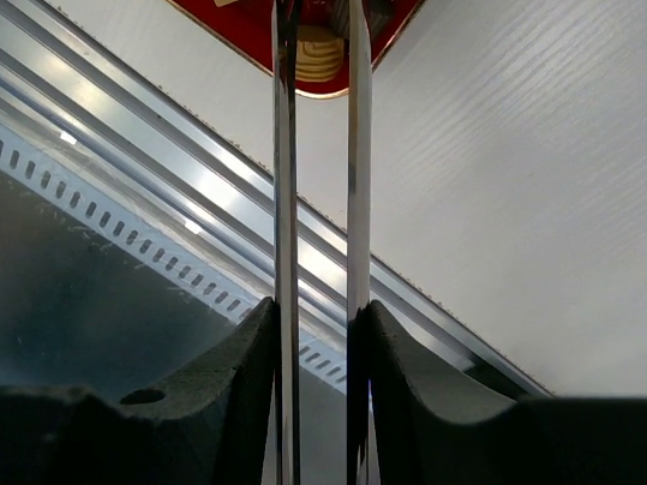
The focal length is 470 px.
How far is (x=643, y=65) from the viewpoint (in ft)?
0.664

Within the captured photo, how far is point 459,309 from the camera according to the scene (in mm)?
313

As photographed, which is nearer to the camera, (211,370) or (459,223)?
(211,370)

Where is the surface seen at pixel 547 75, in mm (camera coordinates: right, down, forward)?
(103, -77, 213)

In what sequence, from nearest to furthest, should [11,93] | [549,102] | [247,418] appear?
[247,418] < [549,102] < [11,93]

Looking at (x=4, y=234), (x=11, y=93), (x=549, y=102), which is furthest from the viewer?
(x=4, y=234)

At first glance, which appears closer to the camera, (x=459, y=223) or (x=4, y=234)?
(x=459, y=223)

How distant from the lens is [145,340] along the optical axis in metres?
0.411

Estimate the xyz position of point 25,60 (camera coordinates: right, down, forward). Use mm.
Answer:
(-168, -102, 266)

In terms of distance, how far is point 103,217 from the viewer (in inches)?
12.93

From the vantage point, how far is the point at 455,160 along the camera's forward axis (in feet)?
0.815

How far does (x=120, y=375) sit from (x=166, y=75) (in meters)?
0.324

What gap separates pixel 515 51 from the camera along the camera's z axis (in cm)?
21.0

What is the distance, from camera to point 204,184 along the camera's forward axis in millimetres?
293

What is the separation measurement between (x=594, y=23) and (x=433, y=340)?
21.7 cm

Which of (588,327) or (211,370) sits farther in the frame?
(588,327)

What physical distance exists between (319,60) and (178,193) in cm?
14.2

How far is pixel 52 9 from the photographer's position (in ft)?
0.805

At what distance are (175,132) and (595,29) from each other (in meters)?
0.218

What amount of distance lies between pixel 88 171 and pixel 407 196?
205 millimetres

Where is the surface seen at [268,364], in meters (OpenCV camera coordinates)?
(-0.013, 0.028, 0.110)

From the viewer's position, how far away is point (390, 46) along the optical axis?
203 mm

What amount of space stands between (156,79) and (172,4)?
0.181 feet
